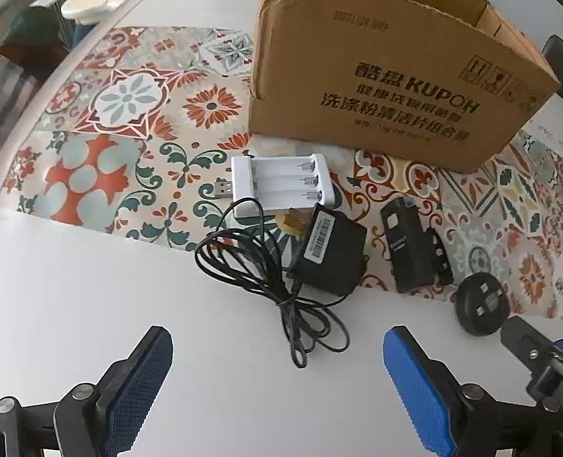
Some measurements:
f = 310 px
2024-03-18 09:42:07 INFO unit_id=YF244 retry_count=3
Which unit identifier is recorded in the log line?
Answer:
The recorded unit identifier is YF244.
How far away does the round black disc at (481, 302) sit from the point where this was shot?
Answer:
roughly 201 millimetres
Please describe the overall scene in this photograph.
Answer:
Several small electronic items, including a device with a bundled cable, lie on a table partly covered by a patterned cloth or mat. A cardboard box stands behind them, and gripper parts are visible along the lower edge of the view.
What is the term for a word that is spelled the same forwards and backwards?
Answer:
A palindrome
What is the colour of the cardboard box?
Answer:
The cardboard box is brown.
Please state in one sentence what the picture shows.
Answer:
The picture shows a cardboard box and a few small electronic accessories on a tabletop, seen from a camera mounted near a gripper.
